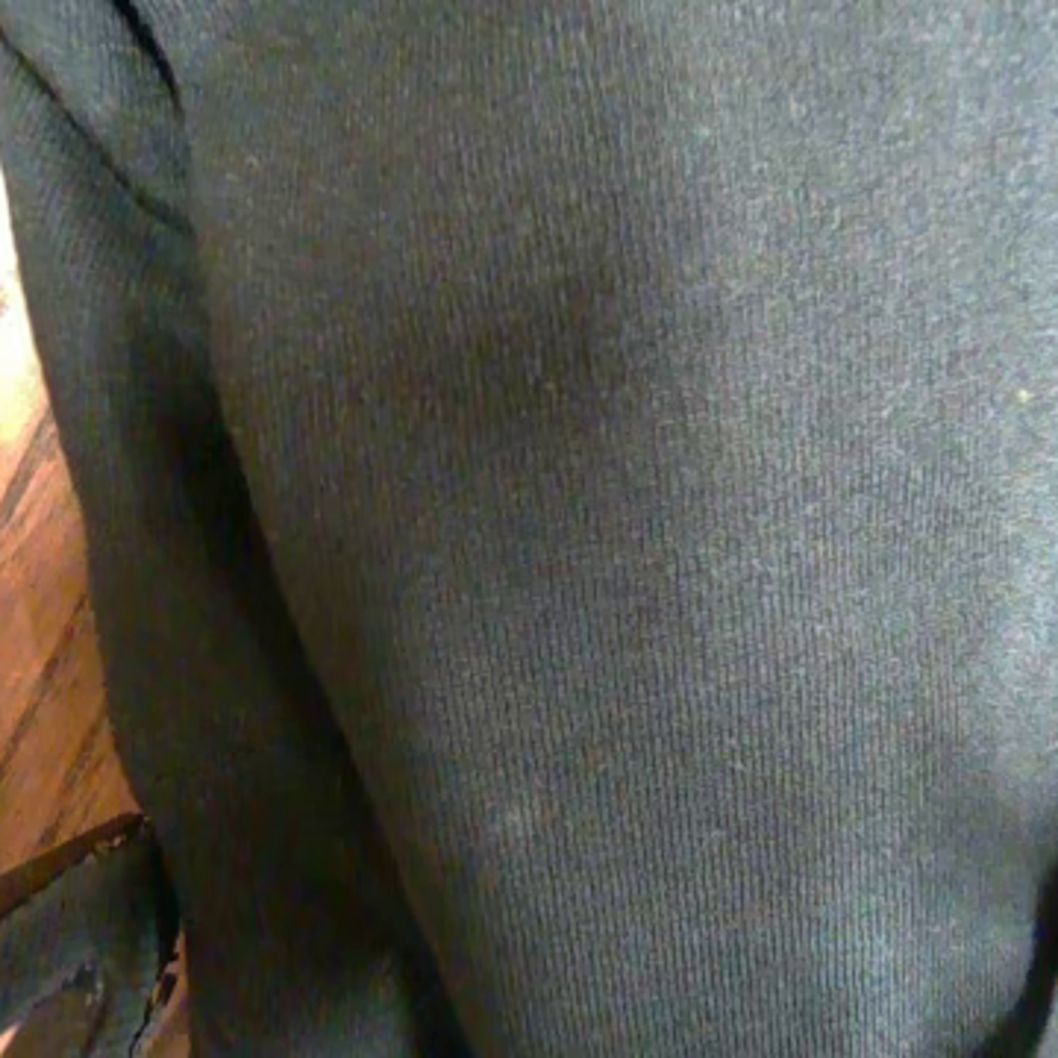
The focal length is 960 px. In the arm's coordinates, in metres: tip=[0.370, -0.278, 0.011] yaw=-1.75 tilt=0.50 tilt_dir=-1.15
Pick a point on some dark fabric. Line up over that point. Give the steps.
Dark fabric: at (792, 412)
Spot straight below the gripper: (618, 869)
Offset right in the image ≈ 0.002 m
Offset up in the image ≈ 0.046 m
Image right, in the arm's axes = (cos(yaw), sin(yaw)) = (cos(-1.75), sin(-1.75)) = (-0.178, -0.984)
Image up, in the arm's axes = (-sin(yaw), cos(yaw)) = (0.984, -0.178)
Move = offset right * image right + offset up * image up = 0.002 * (-0.178, -0.984) + 0.046 * (0.984, -0.178) = (0.045, -0.010) m
Goal = tip + move = (0.370, -0.278) + (0.045, -0.010) = (0.415, -0.288) m
Length of the move = sqrt(0.045^2 + (-0.010)^2) = 0.046 m
Lined up before the move (within 0.02 m)? 0.046 >= 0.02, so no
